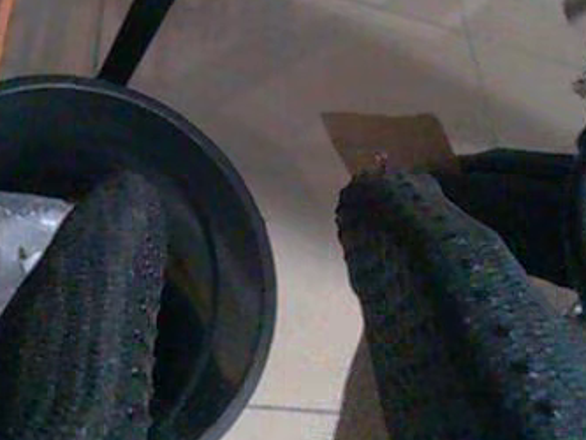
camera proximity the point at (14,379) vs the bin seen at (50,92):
The point at (14,379)
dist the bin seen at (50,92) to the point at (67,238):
16.0 in
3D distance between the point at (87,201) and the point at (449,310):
1.7 in
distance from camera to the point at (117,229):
3.1 in
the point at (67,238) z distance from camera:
3.0 in
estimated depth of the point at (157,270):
3.4 in
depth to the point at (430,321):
2.9 in
